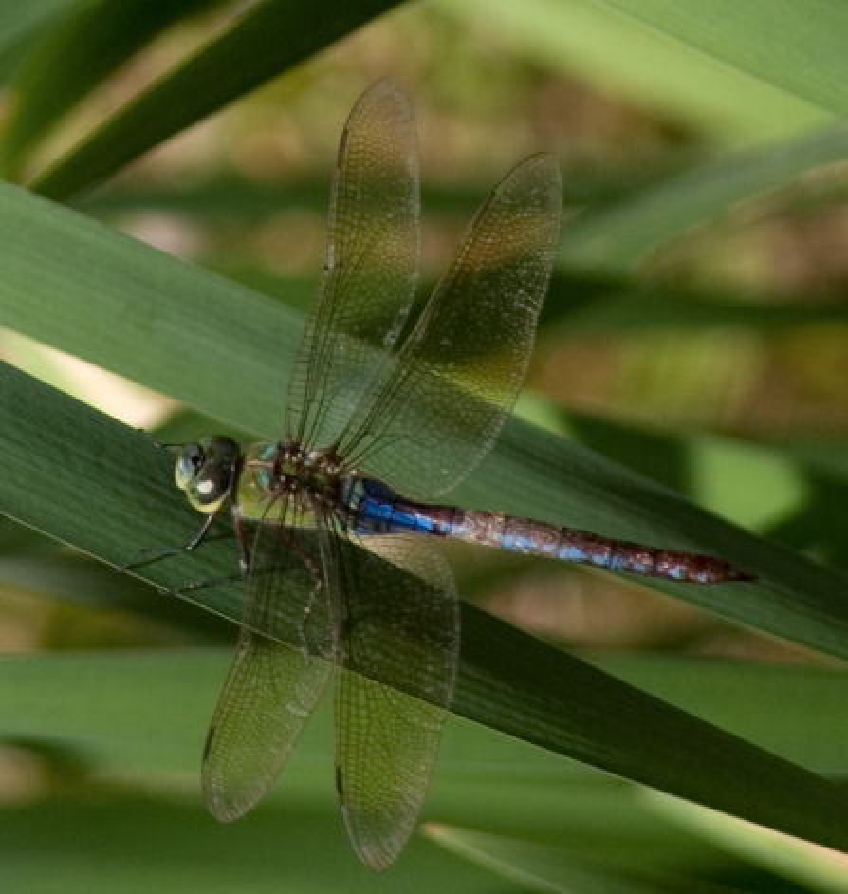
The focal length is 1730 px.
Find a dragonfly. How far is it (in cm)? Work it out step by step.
Location: (382, 484)
Edge pixels: (353, 849), (405, 97)
Apparent span = √((405 − 353)² + (849 − 97)²) = 754 px
True span ≈ 9.0 cm
Distance from the camera = focal length × true span ÷ apparent span = 1730 × 9.0 ÷ 754 = 20.6 cm
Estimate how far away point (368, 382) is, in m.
0.216
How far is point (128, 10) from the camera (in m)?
0.192
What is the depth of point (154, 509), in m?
0.173
